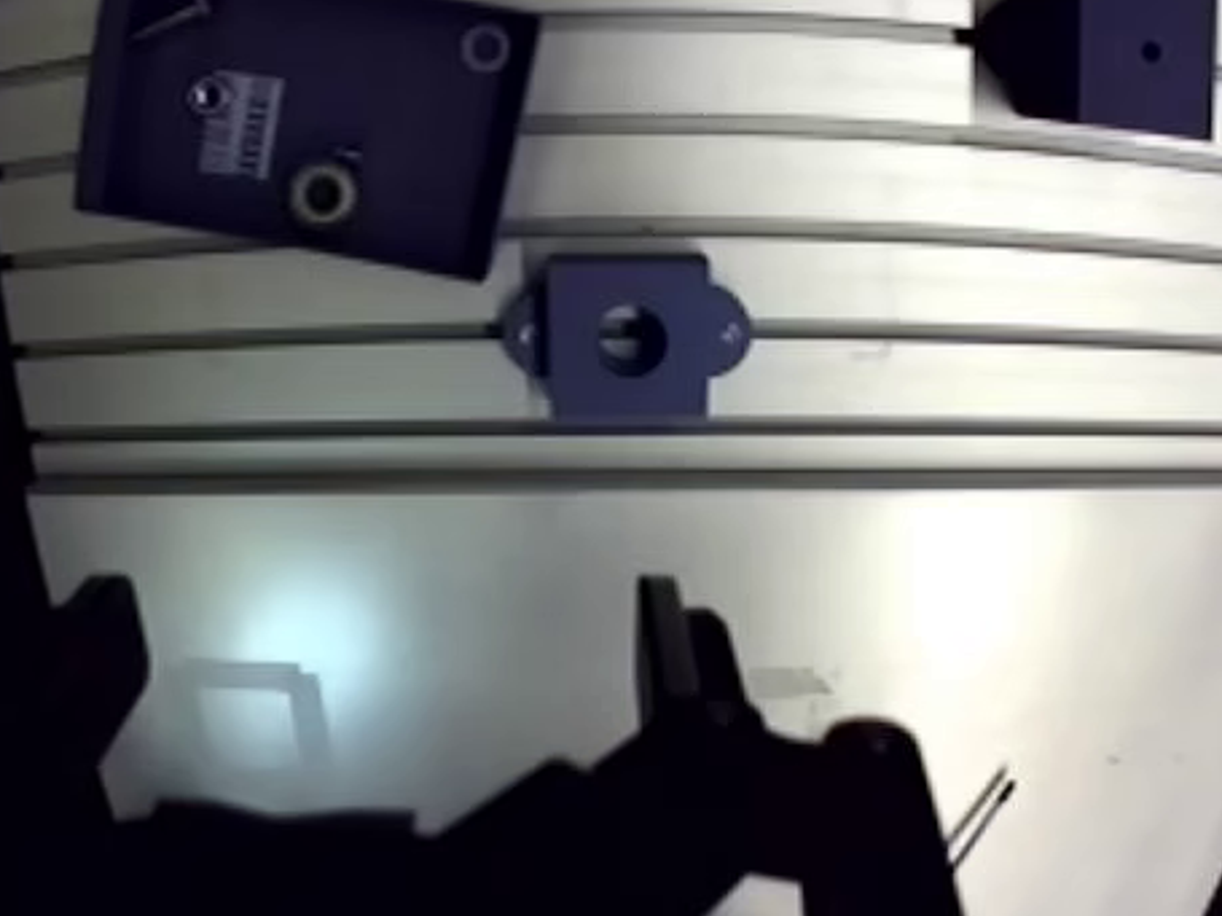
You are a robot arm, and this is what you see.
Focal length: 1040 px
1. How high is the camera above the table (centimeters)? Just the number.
49.1
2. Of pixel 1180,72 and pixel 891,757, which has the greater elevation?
pixel 891,757
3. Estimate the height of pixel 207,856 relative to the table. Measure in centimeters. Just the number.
41.6
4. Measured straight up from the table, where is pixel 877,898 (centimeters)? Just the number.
41.8
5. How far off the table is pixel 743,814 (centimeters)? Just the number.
39.1
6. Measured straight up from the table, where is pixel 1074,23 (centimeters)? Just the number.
7.1
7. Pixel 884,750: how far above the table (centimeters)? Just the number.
39.3
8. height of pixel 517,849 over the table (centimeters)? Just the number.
41.4
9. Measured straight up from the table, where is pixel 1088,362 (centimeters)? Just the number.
0.0
